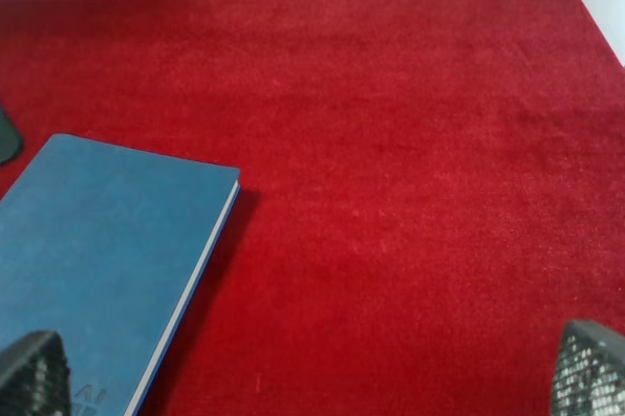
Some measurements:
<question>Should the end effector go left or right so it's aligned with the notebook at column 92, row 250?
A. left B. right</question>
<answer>A</answer>
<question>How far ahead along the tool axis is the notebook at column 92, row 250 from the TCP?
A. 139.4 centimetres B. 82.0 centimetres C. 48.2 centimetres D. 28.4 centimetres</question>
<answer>D</answer>
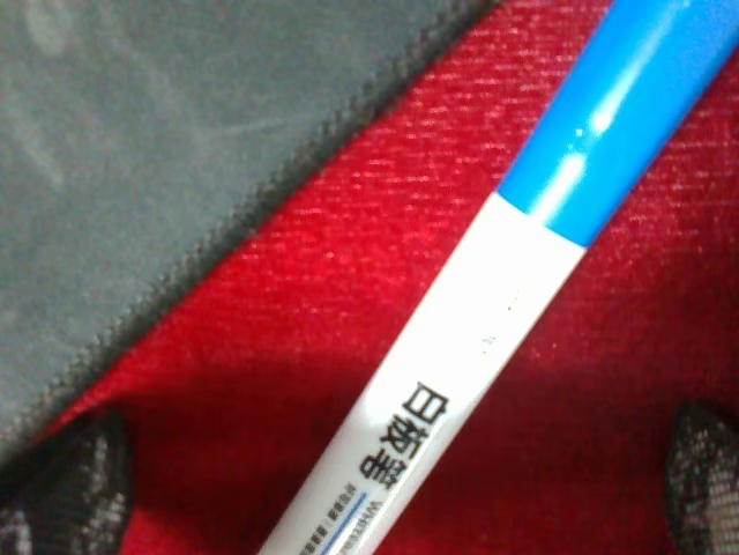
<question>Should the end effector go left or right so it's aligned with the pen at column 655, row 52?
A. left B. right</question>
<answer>B</answer>
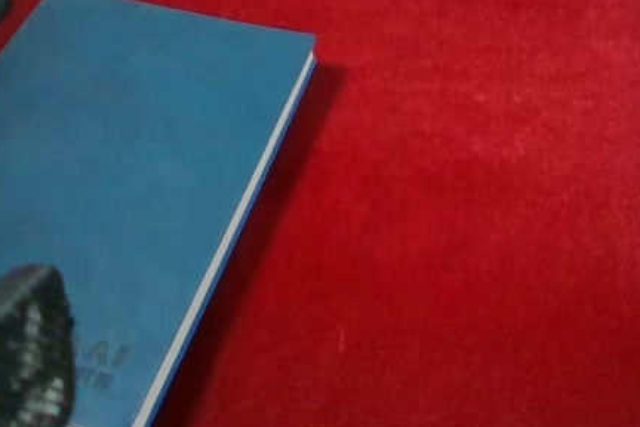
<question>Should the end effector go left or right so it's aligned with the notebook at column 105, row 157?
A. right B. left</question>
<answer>B</answer>
